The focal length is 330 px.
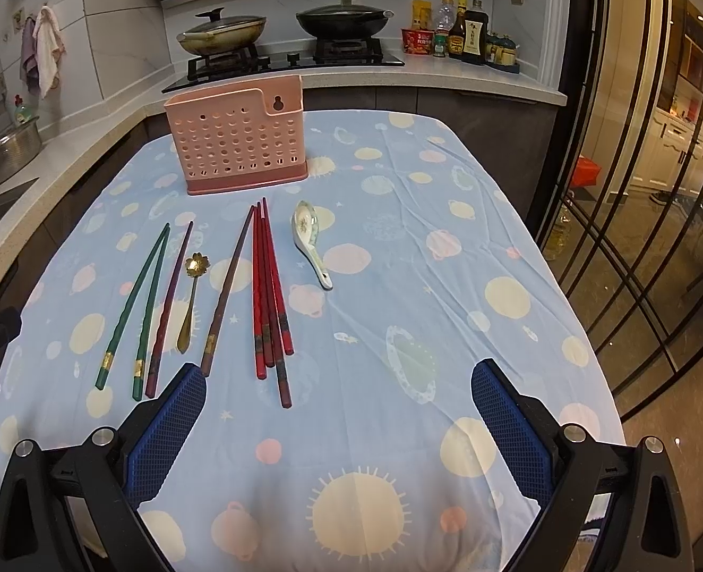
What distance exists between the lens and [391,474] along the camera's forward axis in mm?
200

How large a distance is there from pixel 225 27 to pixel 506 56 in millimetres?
989

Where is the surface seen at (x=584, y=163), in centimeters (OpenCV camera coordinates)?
(106.7, -54.0, 114.7)

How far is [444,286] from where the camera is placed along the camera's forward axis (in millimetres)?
318

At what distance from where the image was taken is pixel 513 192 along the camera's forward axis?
1086 millimetres

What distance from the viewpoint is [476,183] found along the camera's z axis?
0.454 m

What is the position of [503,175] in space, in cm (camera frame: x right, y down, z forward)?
(53.8, -38.3, 102.9)

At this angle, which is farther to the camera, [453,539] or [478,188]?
[478,188]

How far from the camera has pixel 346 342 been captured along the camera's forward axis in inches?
10.82

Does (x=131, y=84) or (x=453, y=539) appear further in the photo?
(x=131, y=84)

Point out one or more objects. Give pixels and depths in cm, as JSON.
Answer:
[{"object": "pink perforated utensil holder", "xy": [237, 141], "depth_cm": 39.1}, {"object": "brown chopstick", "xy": [226, 290], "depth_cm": 31.1}, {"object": "white ceramic spoon", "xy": [311, 242], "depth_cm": 35.5}, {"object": "blue patterned tablecloth", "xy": [417, 300], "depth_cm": 30.6}, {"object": "gold flower spoon", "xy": [192, 290], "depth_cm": 31.2}]

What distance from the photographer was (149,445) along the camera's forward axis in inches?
2.66

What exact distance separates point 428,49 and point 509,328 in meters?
1.212

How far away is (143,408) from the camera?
78 mm

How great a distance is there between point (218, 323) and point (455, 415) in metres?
0.218

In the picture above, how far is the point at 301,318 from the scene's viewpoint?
0.959ft

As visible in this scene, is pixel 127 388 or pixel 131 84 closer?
pixel 127 388

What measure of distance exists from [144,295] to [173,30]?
1.386 metres
